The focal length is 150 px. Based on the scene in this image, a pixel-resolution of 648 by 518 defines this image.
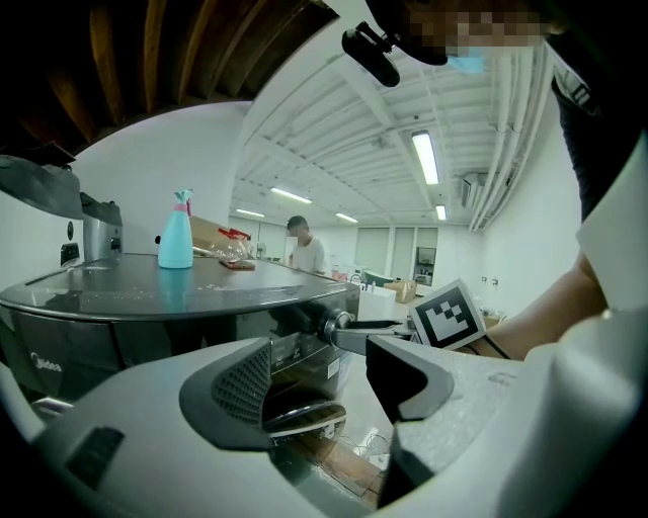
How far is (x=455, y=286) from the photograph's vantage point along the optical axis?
0.403 feet

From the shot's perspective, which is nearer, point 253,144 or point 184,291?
point 184,291

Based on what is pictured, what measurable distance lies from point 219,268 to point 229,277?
11.8cm

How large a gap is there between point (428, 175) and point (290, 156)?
8.038 ft

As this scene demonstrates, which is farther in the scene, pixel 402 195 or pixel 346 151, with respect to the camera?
pixel 402 195

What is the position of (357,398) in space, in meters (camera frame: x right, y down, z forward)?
(0.334, 1.251, 1.063)

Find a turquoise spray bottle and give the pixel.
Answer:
[175, 232]

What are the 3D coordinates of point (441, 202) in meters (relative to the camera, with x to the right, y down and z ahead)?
(3.287, -1.566, 3.315)

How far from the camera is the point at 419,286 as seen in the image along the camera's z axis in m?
4.690

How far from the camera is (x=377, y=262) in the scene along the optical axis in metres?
5.333

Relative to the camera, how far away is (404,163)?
226.1 centimetres

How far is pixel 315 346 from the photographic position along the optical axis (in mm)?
219

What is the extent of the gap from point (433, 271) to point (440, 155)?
3.847 m

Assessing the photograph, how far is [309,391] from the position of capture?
21.4 centimetres

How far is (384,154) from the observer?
7.118 feet

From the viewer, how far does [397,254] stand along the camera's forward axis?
5071mm

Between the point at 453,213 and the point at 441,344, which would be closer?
the point at 441,344

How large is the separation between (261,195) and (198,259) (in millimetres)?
5112
